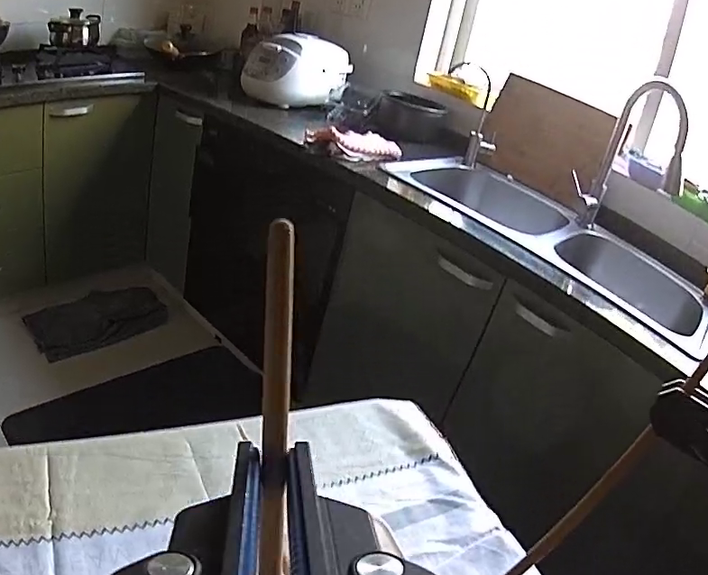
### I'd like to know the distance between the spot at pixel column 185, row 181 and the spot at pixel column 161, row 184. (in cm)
16 cm

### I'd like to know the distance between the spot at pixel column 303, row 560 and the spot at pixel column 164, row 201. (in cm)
186 cm

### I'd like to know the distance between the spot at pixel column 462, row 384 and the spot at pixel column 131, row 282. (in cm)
136 cm

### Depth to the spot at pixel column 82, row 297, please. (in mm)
1870 mm

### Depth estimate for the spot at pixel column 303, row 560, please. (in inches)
3 in

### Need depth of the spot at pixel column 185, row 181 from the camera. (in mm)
1678 mm

